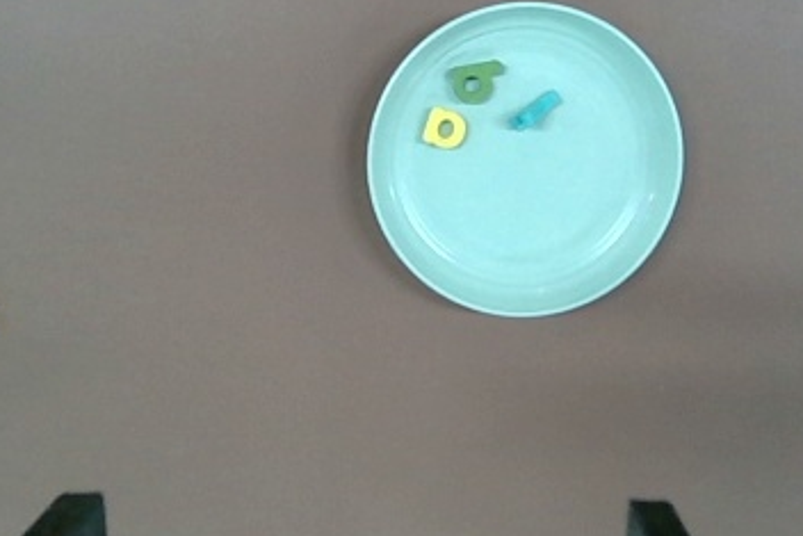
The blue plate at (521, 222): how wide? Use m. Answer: 0.197 m
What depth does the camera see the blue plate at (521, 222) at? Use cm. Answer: 57.9 cm
